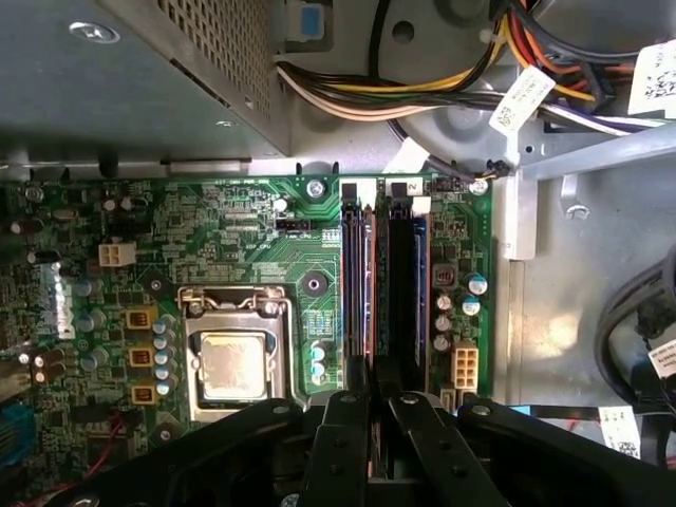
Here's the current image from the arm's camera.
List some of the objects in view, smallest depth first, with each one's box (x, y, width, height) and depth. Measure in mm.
black cable bundle: [594, 245, 82, 171]; 189 mm
green motherboard: [0, 174, 493, 327]; 192 mm

